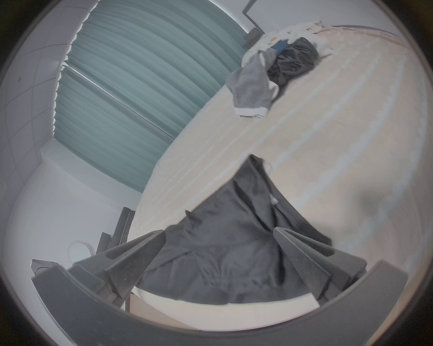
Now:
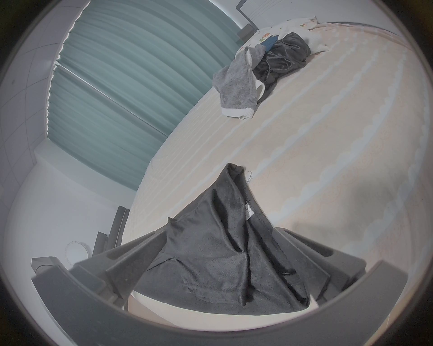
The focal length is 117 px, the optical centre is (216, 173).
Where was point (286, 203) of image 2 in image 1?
[307, 187]
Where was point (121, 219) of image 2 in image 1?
[126, 219]
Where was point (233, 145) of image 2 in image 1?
[249, 141]
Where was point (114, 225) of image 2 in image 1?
[119, 226]
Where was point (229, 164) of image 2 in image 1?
[250, 155]
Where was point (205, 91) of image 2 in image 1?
[212, 93]
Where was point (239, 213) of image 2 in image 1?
[264, 198]
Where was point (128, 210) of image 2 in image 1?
[133, 211]
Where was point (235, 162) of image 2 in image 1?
[256, 154]
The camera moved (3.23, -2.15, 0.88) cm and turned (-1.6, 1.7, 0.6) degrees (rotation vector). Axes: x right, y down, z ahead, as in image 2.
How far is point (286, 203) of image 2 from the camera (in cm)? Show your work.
Same point in image 1: (307, 187)
Lens distortion: too large to triangulate
Depth by eye ≈ 12.4 cm
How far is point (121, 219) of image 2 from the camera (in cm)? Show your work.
Same point in image 1: (126, 219)
Lens distortion: too large to triangulate
Depth by eye ≈ 180.7 cm
